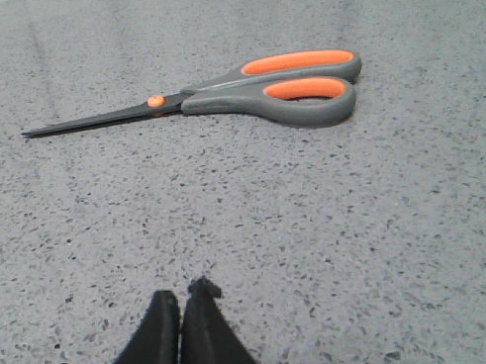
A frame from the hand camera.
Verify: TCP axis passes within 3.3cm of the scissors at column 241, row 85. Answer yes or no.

No

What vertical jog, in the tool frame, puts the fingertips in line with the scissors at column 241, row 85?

Up by 1.0in

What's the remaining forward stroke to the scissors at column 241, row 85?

7.7in

